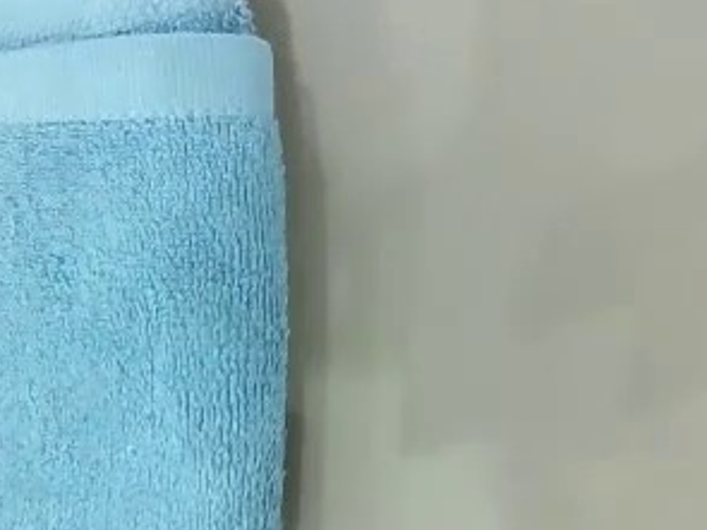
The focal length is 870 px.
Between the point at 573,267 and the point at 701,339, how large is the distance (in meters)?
0.033

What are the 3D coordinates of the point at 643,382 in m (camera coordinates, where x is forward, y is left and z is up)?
(0.185, -0.065, -0.024)

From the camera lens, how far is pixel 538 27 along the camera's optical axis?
18.6 cm

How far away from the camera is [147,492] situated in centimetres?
20.6

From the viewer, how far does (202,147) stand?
0.626ft

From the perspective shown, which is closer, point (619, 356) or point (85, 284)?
point (619, 356)

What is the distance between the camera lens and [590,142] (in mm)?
185

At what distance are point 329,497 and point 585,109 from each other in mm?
108

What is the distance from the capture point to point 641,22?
18.0 centimetres

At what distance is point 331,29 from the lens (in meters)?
0.198

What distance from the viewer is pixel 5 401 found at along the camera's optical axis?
219mm

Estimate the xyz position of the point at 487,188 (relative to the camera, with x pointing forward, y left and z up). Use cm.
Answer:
(19.1, -3.0, 1.7)

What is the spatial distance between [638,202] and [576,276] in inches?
0.84

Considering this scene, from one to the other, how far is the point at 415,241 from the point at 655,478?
0.076 metres

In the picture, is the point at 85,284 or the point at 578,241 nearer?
the point at 578,241

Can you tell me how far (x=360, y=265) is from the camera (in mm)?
200

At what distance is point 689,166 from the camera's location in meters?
0.180

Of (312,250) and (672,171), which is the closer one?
(672,171)

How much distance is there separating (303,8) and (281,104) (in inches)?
0.92

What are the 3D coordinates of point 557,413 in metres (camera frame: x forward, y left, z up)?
(0.191, -0.046, -0.032)

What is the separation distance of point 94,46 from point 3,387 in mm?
95
